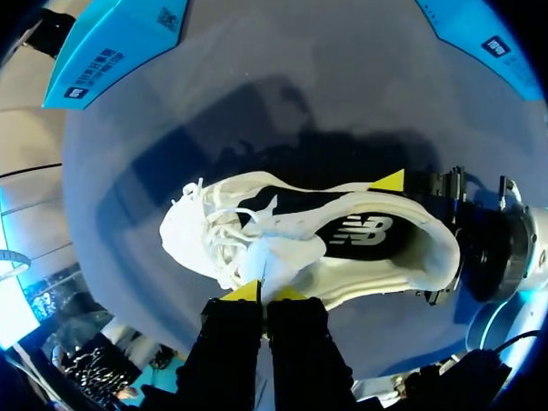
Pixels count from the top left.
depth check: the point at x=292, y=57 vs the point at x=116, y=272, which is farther The point at x=116, y=272
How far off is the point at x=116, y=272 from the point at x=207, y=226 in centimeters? 38.6 centimeters
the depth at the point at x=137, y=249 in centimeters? 28.3 centimeters
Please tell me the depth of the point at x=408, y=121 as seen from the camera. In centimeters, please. 16.6 centimeters
